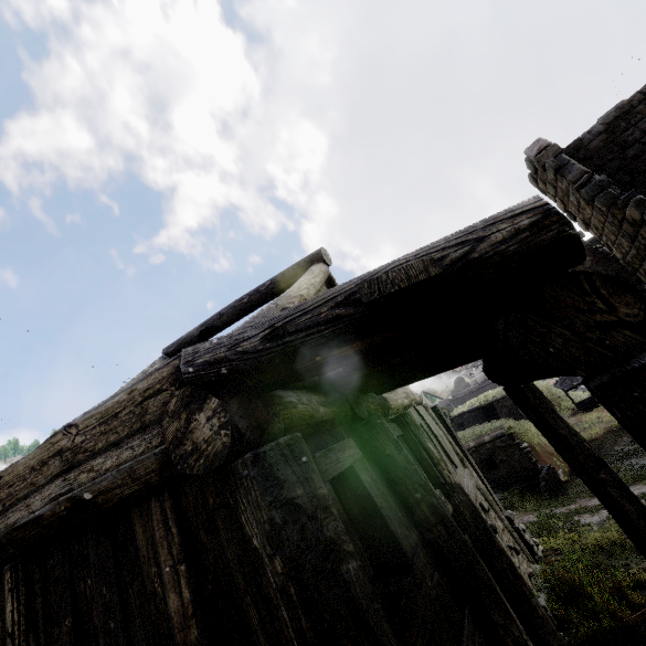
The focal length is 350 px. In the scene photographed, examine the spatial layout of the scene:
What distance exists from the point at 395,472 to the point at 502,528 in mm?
7129

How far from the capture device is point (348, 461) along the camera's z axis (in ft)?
10.7

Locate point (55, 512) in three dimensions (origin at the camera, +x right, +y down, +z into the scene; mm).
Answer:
(-2112, 1495, 2754)

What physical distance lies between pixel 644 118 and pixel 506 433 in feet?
47.8

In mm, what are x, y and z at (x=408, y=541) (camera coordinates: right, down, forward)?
(810, 2106, 3478)

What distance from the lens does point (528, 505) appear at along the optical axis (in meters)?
15.4

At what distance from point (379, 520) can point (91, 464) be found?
8.09 ft

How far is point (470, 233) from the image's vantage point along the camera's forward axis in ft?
6.38

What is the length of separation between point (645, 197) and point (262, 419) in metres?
9.30

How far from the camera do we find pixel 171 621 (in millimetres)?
2139

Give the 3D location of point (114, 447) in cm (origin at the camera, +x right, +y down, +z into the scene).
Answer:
(-163, 97, 272)

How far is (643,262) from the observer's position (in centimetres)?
890

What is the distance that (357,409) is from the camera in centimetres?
455

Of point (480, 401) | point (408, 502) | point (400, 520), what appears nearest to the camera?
point (400, 520)

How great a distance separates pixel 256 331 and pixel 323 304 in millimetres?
484

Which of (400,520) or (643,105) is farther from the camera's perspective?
(643,105)

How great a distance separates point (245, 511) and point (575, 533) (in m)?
12.8

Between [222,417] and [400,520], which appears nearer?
[222,417]

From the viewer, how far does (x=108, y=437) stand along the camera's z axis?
9.07 ft

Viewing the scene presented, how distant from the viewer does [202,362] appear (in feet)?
7.78

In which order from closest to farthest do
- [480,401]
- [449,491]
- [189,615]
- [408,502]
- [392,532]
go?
1. [189,615]
2. [392,532]
3. [408,502]
4. [449,491]
5. [480,401]

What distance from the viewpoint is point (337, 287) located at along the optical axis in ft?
7.17

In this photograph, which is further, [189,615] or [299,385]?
[299,385]
